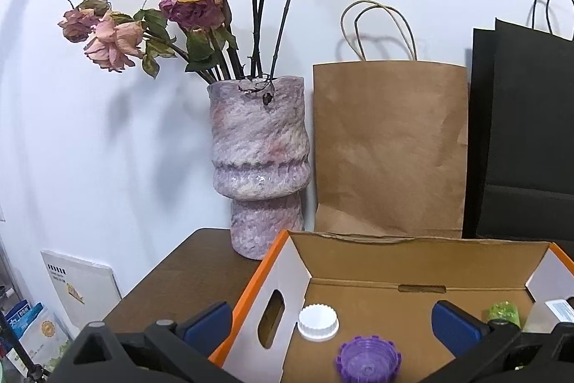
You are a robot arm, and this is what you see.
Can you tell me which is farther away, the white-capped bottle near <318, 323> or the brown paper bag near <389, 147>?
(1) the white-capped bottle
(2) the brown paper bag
2
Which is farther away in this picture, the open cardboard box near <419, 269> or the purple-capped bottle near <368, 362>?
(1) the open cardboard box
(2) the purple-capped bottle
1
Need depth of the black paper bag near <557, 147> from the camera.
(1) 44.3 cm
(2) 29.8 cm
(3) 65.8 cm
2
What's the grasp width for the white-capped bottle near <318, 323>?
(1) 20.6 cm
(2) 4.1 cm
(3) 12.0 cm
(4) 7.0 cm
2
